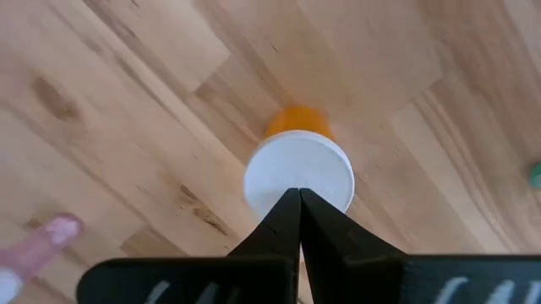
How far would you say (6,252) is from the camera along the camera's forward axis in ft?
0.574

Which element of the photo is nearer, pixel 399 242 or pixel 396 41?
pixel 396 41

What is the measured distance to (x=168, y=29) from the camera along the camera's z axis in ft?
0.507

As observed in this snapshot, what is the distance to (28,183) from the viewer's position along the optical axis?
0.203 metres

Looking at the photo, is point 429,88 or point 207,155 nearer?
point 429,88

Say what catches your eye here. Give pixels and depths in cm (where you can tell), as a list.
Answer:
- white cap (287, 173): 11.3 cm
- orange medicine bottle (298, 127)

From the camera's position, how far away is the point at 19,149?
19.3 centimetres

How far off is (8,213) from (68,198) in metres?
0.058

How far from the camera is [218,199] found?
7.65 inches

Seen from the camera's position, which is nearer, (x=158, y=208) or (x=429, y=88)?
(x=429, y=88)

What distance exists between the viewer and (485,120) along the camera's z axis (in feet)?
0.521

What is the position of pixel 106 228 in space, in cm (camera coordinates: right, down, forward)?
(-13.3, 6.0, 21.3)

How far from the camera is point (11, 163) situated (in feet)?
0.648

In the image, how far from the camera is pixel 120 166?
7.51 inches

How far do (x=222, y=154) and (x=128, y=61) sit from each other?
8.0 cm

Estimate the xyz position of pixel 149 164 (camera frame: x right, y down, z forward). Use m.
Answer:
(-0.088, 0.009, 0.188)

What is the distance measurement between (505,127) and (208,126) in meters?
0.178

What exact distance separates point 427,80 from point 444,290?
146mm
